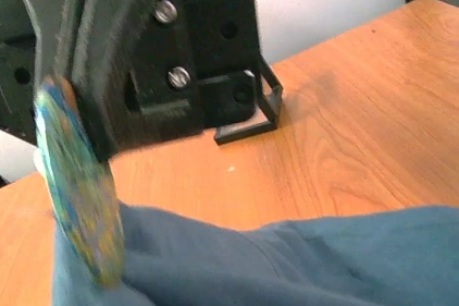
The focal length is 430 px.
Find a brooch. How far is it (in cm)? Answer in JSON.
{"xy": [81, 199], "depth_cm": 8.0}
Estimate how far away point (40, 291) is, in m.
0.399
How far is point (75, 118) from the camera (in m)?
0.086
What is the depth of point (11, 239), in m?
0.520
